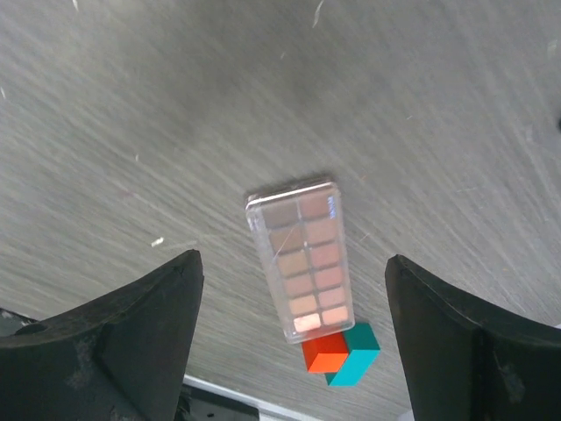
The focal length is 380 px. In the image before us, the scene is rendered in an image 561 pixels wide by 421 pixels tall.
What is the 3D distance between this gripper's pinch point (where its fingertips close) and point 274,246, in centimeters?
7.6

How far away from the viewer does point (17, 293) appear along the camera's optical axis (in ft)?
0.746

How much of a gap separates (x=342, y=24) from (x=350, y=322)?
0.202 meters

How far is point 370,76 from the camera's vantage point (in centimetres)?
18.0

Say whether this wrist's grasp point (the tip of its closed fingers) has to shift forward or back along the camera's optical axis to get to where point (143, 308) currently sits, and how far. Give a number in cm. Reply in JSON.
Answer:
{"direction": "back", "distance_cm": 5.5}

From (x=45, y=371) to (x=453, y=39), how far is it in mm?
196

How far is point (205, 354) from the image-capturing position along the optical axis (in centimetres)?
29.1

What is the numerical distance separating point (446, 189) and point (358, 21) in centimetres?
11.8

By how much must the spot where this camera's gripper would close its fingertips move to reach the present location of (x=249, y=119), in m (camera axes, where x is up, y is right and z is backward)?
(0.064, -0.020, -0.036)

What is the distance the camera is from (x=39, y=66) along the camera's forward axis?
0.158 meters

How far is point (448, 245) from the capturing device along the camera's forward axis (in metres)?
0.260

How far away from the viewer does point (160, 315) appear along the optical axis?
106 millimetres

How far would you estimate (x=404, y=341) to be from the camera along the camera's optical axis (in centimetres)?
12.0

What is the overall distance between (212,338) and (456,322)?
9.06 inches

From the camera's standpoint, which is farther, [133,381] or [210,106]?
[210,106]

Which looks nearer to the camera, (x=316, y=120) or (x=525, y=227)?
(x=316, y=120)

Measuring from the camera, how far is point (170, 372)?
11.4 centimetres

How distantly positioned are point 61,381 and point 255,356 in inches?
10.10

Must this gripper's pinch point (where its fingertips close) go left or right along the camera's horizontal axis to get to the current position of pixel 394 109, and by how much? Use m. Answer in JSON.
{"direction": "right", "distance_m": 0.053}

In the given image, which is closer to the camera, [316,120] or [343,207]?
[316,120]

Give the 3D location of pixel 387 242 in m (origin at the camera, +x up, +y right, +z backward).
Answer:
(-0.021, 0.072, -0.250)

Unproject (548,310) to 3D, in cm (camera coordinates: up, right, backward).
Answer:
(-9.4, 25.0, -33.6)

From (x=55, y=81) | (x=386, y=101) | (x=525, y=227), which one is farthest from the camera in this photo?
(x=525, y=227)

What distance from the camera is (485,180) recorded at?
230 millimetres

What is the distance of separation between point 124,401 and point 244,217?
141mm

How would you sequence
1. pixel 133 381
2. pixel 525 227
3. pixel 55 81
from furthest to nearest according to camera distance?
pixel 525 227 > pixel 55 81 > pixel 133 381

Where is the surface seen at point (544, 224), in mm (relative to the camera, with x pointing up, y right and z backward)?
(-11, 193, -264)
